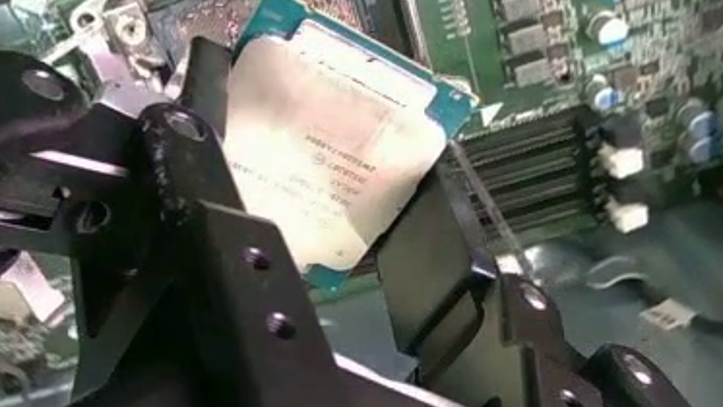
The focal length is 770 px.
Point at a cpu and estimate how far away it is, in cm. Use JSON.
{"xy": [332, 163], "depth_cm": 15.1}
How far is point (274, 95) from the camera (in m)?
0.144
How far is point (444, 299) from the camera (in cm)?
13.3
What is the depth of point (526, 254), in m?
0.260
